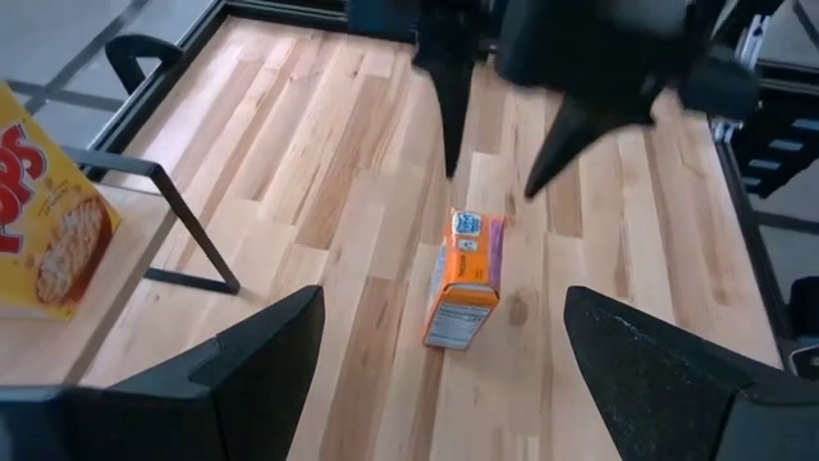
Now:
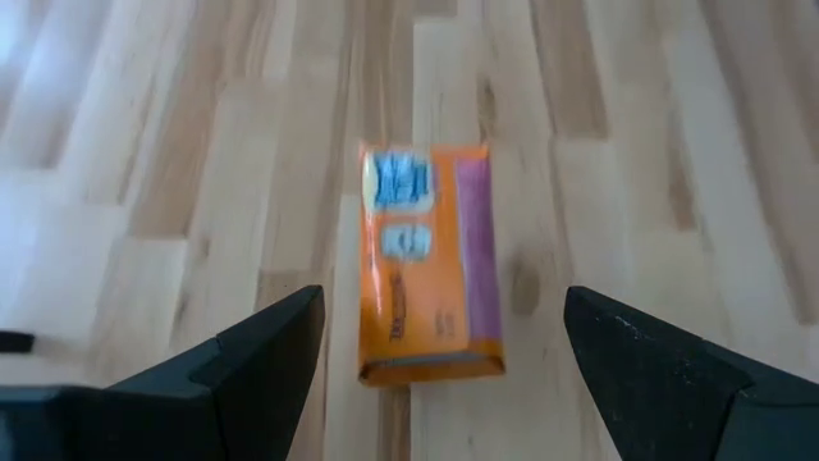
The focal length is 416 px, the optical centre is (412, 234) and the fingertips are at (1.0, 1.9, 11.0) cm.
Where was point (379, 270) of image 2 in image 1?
[456, 254]
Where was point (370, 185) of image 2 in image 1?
[455, 222]
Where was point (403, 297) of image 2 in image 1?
[464, 264]
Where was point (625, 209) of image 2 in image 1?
[585, 280]
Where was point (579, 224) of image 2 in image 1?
[556, 283]
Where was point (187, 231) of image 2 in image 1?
[328, 247]
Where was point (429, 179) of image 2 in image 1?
[479, 225]
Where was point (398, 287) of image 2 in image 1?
[463, 261]
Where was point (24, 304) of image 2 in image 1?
[236, 268]
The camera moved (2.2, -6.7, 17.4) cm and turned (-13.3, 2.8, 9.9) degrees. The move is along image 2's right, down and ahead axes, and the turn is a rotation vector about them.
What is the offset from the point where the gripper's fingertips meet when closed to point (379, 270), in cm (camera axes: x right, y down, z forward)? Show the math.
In image 1: (456, 254)
Lens distortion: small
Without the rotation = (456, 254) rotated by (13.3, -2.8, -9.9) degrees = (431, 151)
Parallax in y = 151 - 270 = -119 px
Pixels from centre = 151 - 234 = -83 px
Depth = (focal length * move down - pixels from centre * move ahead) / parallax = (416 * (-6.7) - (-83) * 17.4) / (-119) = (-2787.2 - (-1444.2)) / (-119) = -1343 / (-119) = 11.3 cm
Right of the camera = (x - centre x) * depth / focal length = (379 - 412) * 11.3 / 416 = -0.9 cm
Down from the camera = (y - centre y) * depth / focal length = (270 - 234) * 11.3 / 416 = 1.0 cm
From the fingertips = (right, down, depth) - fingertips = (-0.9, 1.0, 11.3) - (1.0, 1.9, 11.0) = (-1.9, -0.9, 0.3) cm
Between the fingers? maybe
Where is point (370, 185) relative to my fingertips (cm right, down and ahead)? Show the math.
In image 1: (455, 222)
Lens distortion: small
Without the rotation = (455, 222) rotated by (13.3, -2.8, -9.9) degrees = (424, 118)
Parallax in y = 118 - 185 = -67 px
Pixels from centre = 118 - 234 = -116 px
Depth = (focal length * move down - pixels from centre * move ahead) / parallax = (416 * (-6.7) - (-116) * 17.4) / (-67) = (-2787.2 - (-2018.4)) / (-67) = -768.8 / (-67) = 11.5 cm
Right of the camera = (x - centre x) * depth / focal length = (370 - 412) * 11.5 / 416 = -1.2 cm
Down from the camera = (y - centre y) * depth / focal length = (185 - 234) * 11.5 / 416 = -1.4 cm
From the fingertips = (right, down, depth) - fingertips = (-1.2, -1.4, 11.5) - (1.0, 1.9, 11.0) = (-2.2, -3.3, 0.5) cm
Between the fingers? no
